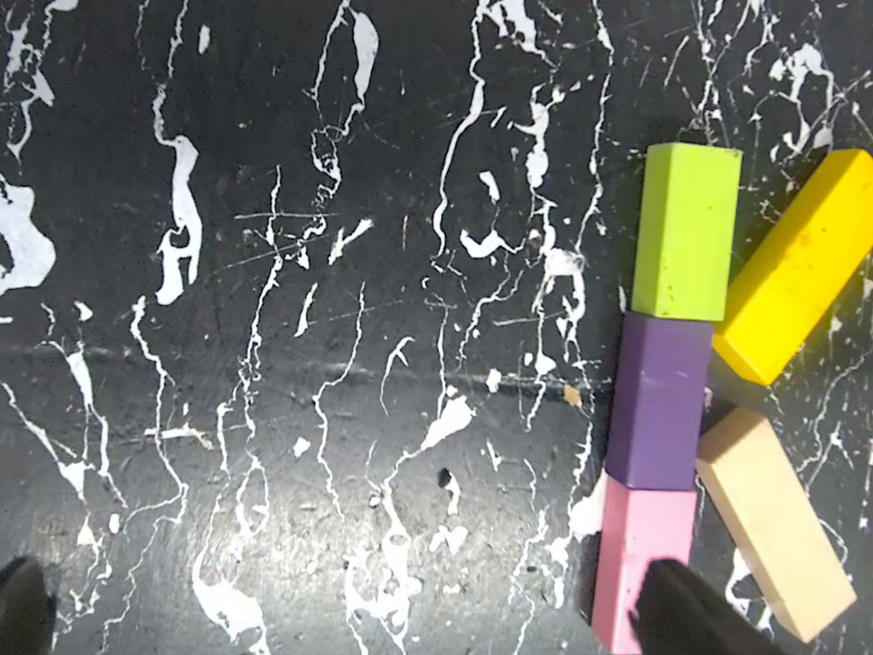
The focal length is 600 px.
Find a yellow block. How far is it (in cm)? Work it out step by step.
Pixel: (817, 246)
Opposite edges: (766, 237), (839, 290)
Apparent size = √((839 − 766)² + (290 − 237)²) = 90 px
True size ≈ 3.4 cm
Depth = focal length × true size / apparent size = 600 × 3.4 / 90 = 22.7 cm
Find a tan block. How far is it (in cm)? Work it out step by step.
Pixel: (745, 470)
Opposite edges: (720, 421), (826, 625)
Apparent size = √((826 − 720)² + (625 − 421)²) = 230 px
True size ≈ 9.3 cm
Depth = focal length × true size / apparent size = 600 × 9.3 / 230 = 24.3 cm
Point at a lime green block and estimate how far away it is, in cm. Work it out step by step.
Pixel: (691, 174)
Opposite edges: (640, 227), (731, 237)
Apparent size = √((731 − 640)² + (237 − 227)²) = 92 px
True size ≈ 3.3 cm
Depth = focal length × true size / apparent size = 600 × 3.3 / 92 = 21.5 cm
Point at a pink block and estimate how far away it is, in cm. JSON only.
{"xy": [650, 518], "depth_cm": 22.7}
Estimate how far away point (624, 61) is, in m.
0.228
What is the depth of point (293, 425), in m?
0.214
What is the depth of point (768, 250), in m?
0.237
